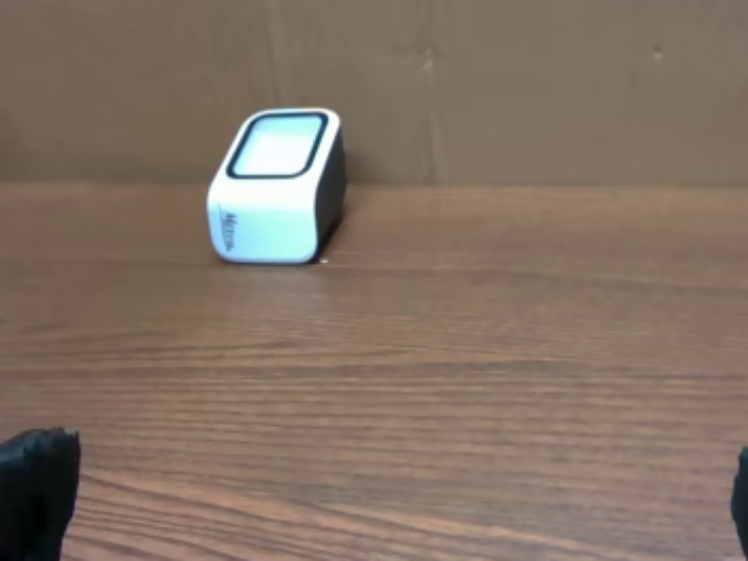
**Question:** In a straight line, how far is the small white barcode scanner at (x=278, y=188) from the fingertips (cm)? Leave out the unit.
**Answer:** 44

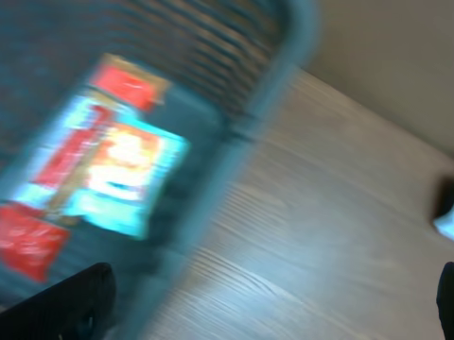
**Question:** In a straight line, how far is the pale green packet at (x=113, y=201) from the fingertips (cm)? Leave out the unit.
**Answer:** 27

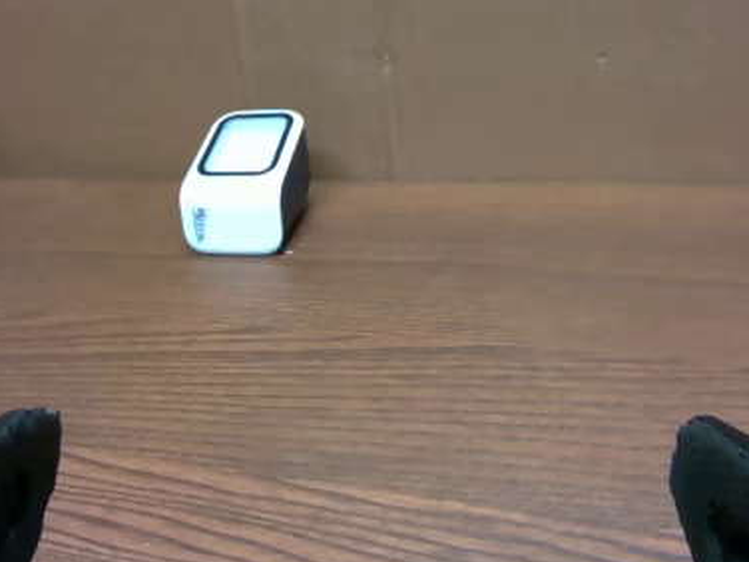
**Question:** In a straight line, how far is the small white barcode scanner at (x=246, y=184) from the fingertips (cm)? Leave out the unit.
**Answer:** 44

